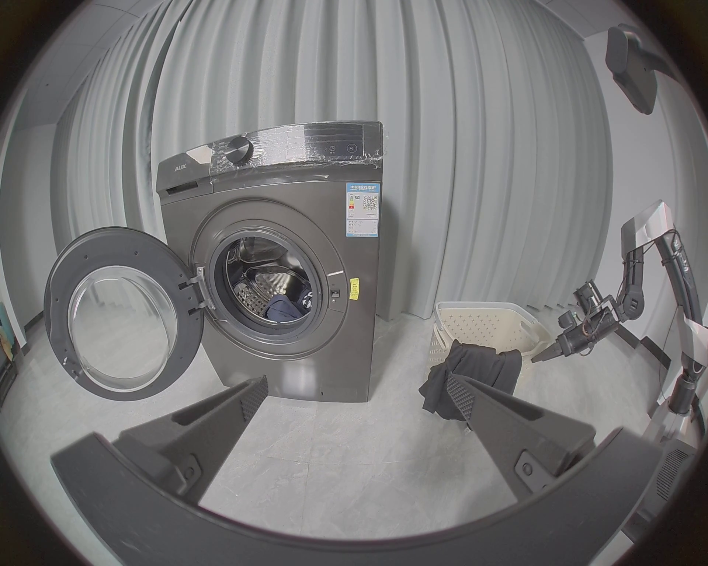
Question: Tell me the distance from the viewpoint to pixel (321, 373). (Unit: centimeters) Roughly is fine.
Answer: 56 centimeters

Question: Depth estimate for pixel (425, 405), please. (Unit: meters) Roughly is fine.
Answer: 0.49 meters

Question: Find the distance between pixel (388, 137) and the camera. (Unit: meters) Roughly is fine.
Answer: 0.77 meters

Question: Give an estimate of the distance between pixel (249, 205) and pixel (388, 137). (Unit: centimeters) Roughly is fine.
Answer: 76 centimeters

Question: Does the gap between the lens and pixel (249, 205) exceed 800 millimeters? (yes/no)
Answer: No

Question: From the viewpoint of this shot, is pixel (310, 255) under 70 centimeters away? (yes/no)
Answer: Yes

